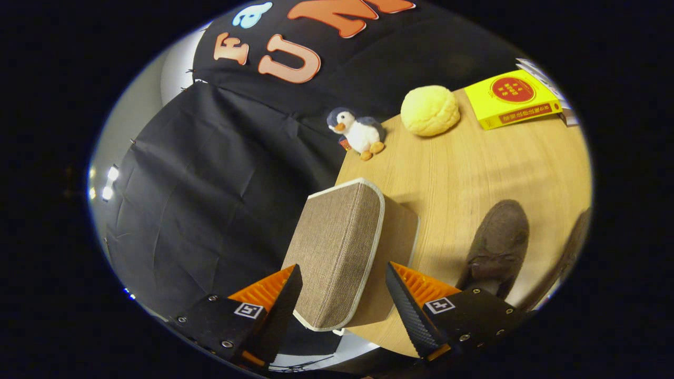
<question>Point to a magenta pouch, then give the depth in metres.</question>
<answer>I can't find the magenta pouch in this picture.</answer>
